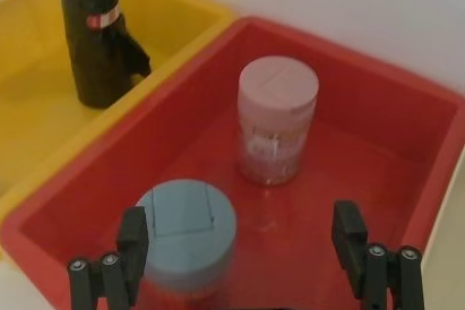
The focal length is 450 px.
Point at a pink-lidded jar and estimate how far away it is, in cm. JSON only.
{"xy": [277, 85], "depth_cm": 27.6}
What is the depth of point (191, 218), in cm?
20.6
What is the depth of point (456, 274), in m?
0.28
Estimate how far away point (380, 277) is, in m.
0.14
